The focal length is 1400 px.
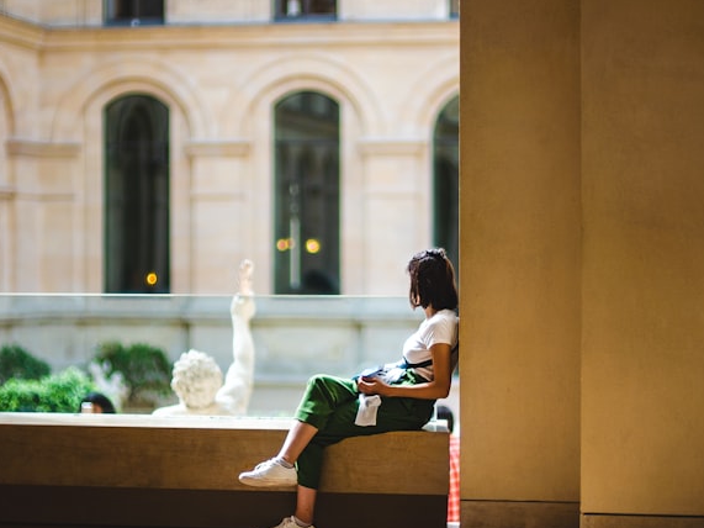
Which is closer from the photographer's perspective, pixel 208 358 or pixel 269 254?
pixel 208 358

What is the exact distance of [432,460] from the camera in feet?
26.3

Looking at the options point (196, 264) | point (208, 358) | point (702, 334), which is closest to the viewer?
point (702, 334)

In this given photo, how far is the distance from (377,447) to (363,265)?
20.4m

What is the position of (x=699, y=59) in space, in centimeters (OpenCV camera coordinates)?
(181, -106, 744)

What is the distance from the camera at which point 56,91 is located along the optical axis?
28.7 metres

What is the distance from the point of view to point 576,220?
7932 mm

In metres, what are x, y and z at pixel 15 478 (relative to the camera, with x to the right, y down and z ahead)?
(-2.04, 1.30, 8.37)

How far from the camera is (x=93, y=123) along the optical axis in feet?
94.9

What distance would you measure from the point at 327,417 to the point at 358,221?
20.5 metres

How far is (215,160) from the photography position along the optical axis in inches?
1129

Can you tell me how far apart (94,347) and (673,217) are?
4.31 meters

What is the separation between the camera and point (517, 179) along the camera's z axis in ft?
26.1

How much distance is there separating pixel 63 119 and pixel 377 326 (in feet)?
67.5

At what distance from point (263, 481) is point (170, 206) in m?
21.5

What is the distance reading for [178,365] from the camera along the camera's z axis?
30.3 feet

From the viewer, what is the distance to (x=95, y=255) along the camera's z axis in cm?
2926

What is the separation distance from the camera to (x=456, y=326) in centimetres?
812

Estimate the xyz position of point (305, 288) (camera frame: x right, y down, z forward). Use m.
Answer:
(-0.97, 0.50, 29.02)

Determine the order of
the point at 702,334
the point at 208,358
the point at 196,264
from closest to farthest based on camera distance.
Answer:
1. the point at 702,334
2. the point at 208,358
3. the point at 196,264

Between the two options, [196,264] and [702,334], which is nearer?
[702,334]

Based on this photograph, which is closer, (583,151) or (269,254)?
(583,151)

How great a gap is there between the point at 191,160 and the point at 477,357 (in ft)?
70.1
